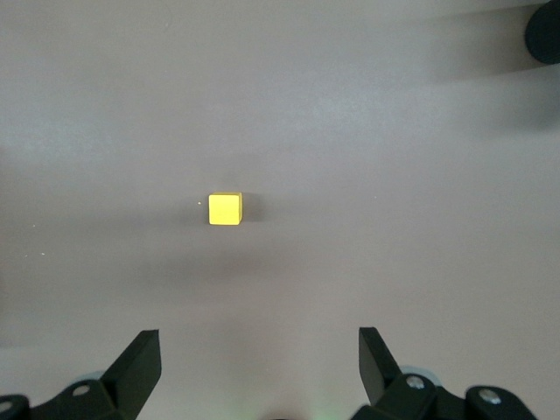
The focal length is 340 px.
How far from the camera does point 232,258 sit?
61.8 centimetres

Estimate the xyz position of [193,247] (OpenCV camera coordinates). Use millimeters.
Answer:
(-161, 65, 617)

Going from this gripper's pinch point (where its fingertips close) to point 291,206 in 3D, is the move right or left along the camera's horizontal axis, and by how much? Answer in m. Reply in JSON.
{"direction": "right", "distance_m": 0.028}

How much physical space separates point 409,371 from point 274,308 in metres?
0.288

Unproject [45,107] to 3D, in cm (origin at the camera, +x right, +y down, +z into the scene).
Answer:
(-40.9, -18.0, 57.9)

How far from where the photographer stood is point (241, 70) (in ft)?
1.831

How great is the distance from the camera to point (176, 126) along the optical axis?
0.578m

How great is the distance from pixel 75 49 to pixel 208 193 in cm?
32.4

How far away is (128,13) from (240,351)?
626 mm

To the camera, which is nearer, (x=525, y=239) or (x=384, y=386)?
(x=384, y=386)

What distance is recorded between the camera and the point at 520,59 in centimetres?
54.1

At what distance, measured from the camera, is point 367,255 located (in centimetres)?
60.9

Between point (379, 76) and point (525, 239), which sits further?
point (525, 239)

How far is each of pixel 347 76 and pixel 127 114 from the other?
37.8 cm

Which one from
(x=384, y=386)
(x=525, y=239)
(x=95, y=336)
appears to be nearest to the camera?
(x=384, y=386)

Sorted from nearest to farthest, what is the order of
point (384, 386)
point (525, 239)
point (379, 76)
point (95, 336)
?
point (384, 386)
point (379, 76)
point (525, 239)
point (95, 336)

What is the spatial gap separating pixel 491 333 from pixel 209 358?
0.537m

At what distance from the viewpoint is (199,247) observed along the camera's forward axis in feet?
2.022

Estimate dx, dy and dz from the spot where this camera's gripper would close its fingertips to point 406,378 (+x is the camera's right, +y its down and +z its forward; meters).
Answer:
(0.050, -0.007, -0.057)

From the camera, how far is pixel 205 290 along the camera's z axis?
2.070 feet

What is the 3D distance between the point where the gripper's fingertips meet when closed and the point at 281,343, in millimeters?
520

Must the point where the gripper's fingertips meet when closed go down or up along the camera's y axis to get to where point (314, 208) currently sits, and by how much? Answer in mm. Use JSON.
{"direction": "up", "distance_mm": 64}

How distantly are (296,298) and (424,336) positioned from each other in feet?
0.832

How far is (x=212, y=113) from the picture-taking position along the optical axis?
0.572 metres

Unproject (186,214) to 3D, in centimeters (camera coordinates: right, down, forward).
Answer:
(-17.1, 0.6, 60.6)

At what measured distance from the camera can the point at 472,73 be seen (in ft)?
1.795
